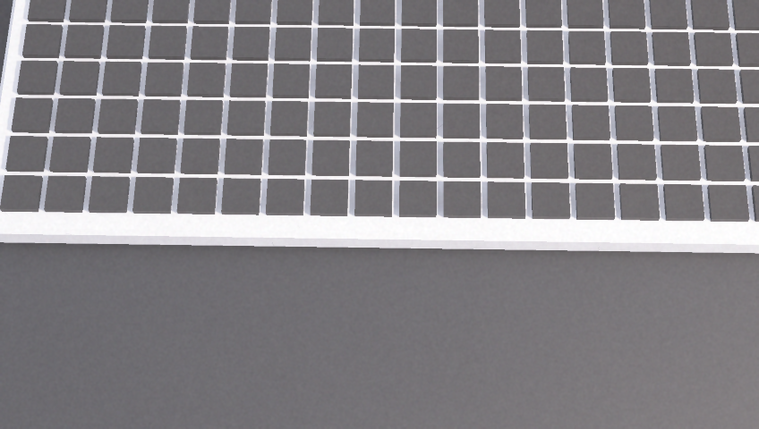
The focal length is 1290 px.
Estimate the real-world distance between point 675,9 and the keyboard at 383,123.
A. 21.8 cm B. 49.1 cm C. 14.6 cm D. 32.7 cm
C. 14.6 cm
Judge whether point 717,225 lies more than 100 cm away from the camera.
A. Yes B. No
B. No
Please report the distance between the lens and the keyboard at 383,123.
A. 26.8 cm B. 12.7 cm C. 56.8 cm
C. 56.8 cm
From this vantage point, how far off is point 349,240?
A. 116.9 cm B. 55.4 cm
B. 55.4 cm
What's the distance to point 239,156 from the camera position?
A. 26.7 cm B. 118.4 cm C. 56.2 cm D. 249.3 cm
C. 56.2 cm
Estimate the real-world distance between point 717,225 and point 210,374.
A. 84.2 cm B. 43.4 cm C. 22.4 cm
C. 22.4 cm
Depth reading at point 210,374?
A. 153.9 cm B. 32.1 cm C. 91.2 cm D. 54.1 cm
D. 54.1 cm
